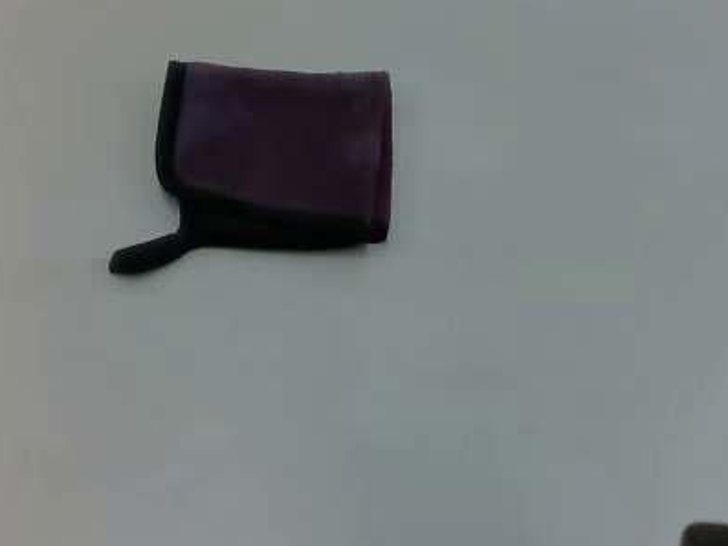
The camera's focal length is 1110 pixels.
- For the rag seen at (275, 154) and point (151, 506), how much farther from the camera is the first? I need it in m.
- Around 0.091 meters, I think.
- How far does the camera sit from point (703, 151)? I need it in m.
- Roughly 0.610 meters.
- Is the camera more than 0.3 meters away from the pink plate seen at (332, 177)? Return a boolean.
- I can't answer that: there isn't a pink plate in the photo.
